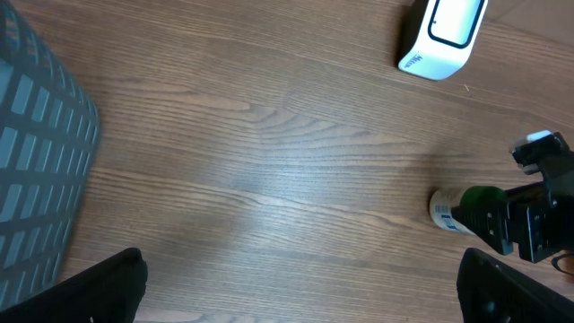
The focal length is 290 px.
* **camera-to-spot at (170, 300) distance:** 37 centimeters
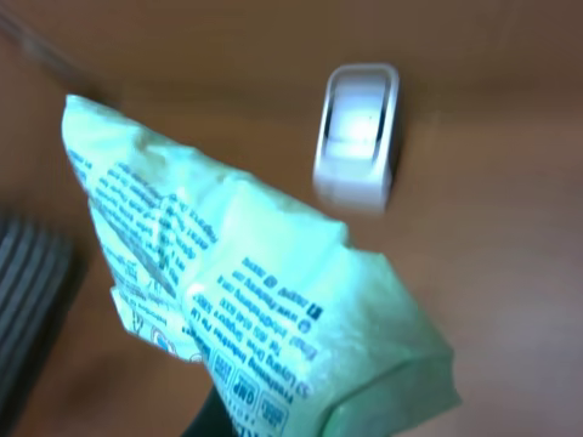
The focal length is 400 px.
* **camera-to-spot at (137, 30) distance:** 60 centimeters
